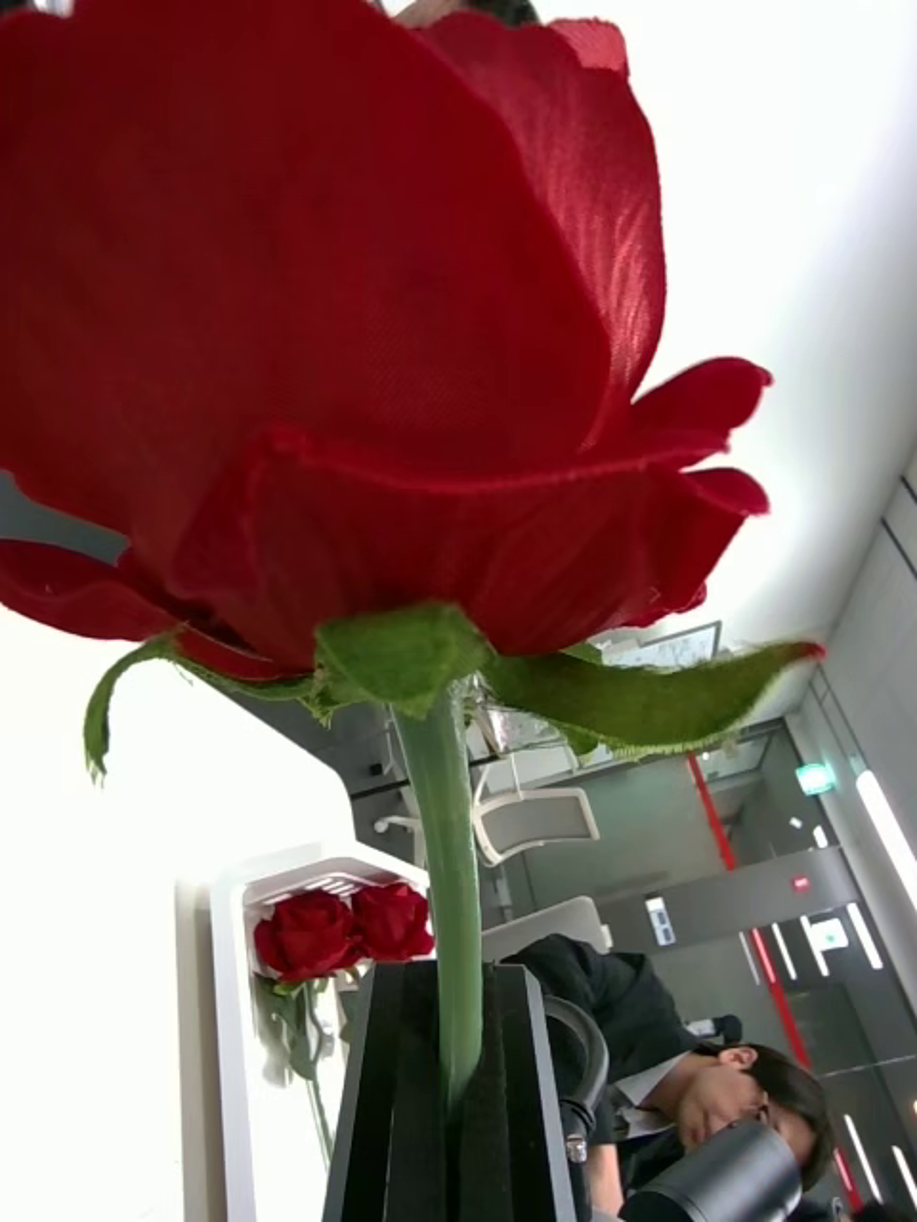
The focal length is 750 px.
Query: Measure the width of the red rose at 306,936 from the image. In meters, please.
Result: approximately 0.080 meters
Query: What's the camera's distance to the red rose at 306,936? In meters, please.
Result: approximately 0.602 meters
